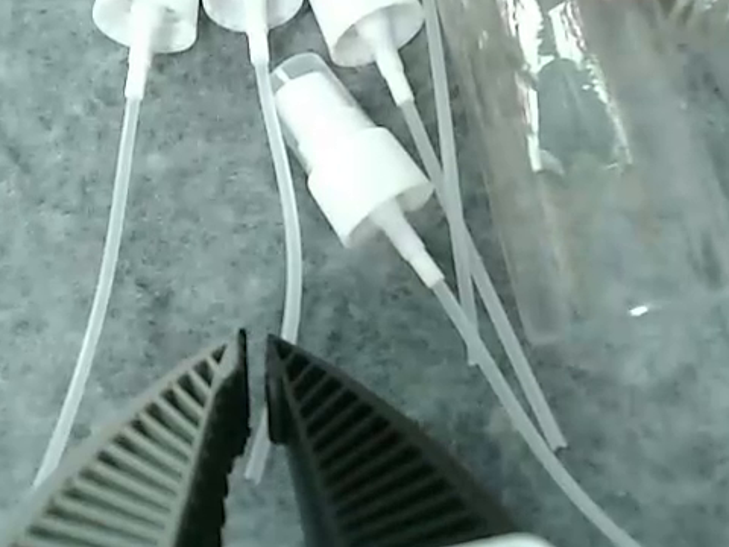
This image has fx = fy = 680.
Q1. Give me the depth of the spot at (175, 114). [centimetres] Reply in plain English.
A1. The image puts the spot at (175, 114) at a depth of 15.4cm.

Q2. What is the depth value of the spot at (591, 325)? [centimetres] Reply in plain English.
A2. The z-distance from the camera to the spot at (591, 325) is 14.7cm.

Q3. Tell me the distance from the viewpoint to the spot at (360, 14). [centimetres] Reply in plain English.
A3. From the lens, the spot at (360, 14) is about 14.1cm away.

Q4. What's the distance from my viewpoint to the spot at (119, 397)? [centimetres] Reply in plain English.
A4. The distance between the lens and the spot at (119, 397) is 14.2cm.

Q5. Distance between the spot at (119, 397) and the spot at (573, 532) please
[centimetres] Reply in plain English.
A5. A string stretched from the spot at (119, 397) to the spot at (573, 532) would measure 9.7cm.

Q6. Find the distance between the spot at (667, 0) and the camera. [centimetres] Reply in plain English.
A6. The spot at (667, 0) appears at a camera distance of 15.8cm.

Q7. At what distance from the camera does the spot at (465, 170) appear? [centimetres] Reply in plain English.
A7. Judging by eye, the spot at (465, 170) is 15.4cm from the camera.

